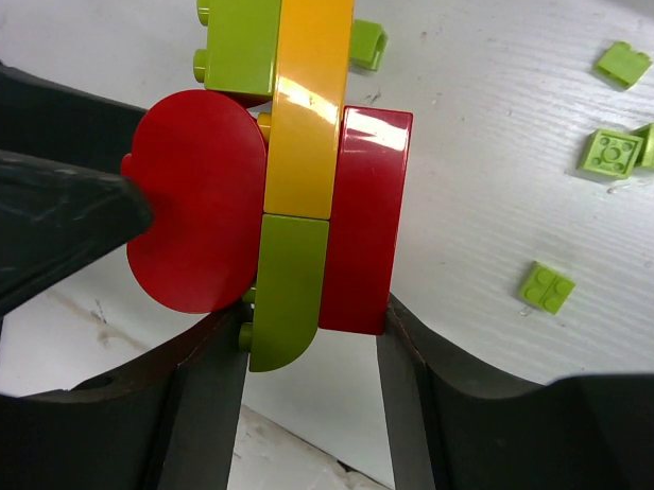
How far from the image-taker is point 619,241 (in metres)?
0.17

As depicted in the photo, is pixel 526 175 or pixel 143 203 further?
pixel 526 175

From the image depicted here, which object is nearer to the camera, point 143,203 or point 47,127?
point 143,203

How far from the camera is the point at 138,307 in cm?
25.9

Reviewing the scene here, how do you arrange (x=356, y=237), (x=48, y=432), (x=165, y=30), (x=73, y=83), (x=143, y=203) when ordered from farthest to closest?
(x=73, y=83), (x=165, y=30), (x=356, y=237), (x=143, y=203), (x=48, y=432)

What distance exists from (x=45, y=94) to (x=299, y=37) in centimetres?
10.7

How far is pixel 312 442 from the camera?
229mm

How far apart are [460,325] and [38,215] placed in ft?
0.56

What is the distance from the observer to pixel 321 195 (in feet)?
0.38

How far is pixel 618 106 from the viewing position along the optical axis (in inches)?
6.57

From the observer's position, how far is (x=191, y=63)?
0.23 m

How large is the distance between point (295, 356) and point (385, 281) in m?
0.03

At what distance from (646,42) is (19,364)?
40.9cm

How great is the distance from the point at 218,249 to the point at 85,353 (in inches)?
8.52

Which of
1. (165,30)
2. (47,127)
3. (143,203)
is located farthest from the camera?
(165,30)

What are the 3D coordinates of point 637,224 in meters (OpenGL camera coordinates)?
(0.127, 0.008, -0.169)

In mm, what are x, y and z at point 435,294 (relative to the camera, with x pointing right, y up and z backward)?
(52, -23, -199)

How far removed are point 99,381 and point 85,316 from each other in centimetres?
23.3

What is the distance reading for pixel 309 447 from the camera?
0.751 feet

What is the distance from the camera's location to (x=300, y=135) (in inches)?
4.42

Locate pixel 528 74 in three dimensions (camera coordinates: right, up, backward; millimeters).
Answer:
(85, 72, -176)

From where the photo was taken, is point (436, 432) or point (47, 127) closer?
point (436, 432)

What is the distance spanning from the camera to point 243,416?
0.788ft
